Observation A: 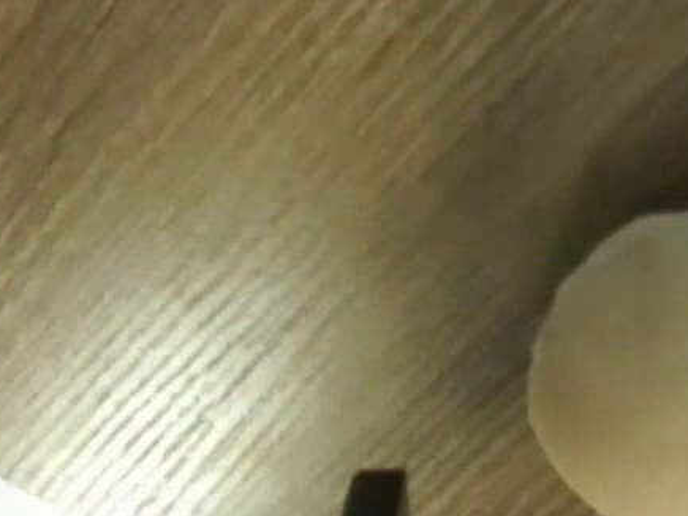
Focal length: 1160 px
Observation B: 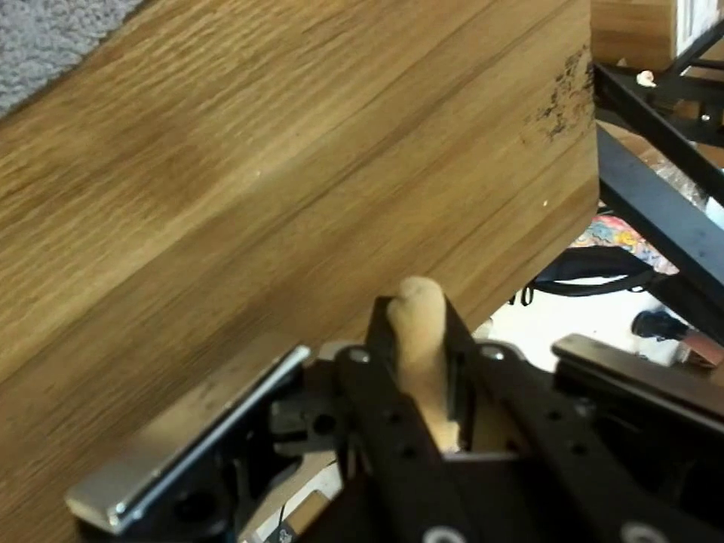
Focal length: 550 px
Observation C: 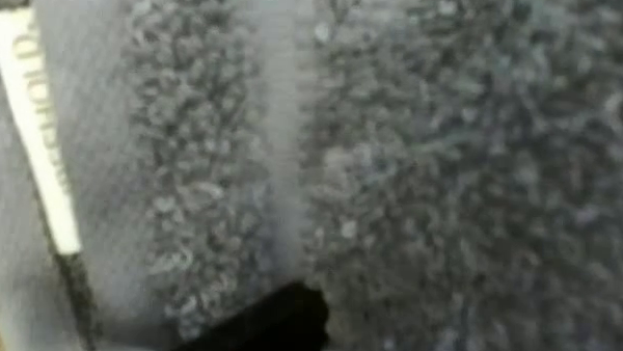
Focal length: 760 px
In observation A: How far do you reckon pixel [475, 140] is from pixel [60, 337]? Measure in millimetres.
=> They're about 77 mm apart.
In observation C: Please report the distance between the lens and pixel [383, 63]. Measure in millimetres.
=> 107 mm, roughly.
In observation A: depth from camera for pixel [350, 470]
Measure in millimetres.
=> Maybe 208 mm.
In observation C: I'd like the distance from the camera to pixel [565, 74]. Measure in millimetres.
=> That's 84 mm.
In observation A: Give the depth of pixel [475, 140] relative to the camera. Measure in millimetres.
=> 173 mm or so.
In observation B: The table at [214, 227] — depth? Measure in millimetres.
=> 194 mm from the camera.
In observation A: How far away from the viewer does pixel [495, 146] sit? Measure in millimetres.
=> Roughly 173 mm.
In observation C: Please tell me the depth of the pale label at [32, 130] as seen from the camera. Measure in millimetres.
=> Approximately 125 mm.
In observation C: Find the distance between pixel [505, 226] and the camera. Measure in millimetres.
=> Pixel [505, 226] sits about 94 mm away.
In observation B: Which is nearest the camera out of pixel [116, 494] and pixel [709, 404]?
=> pixel [116, 494]
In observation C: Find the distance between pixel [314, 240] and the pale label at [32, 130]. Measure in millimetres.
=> Around 49 mm.
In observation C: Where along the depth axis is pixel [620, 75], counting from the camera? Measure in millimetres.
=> 80 mm.
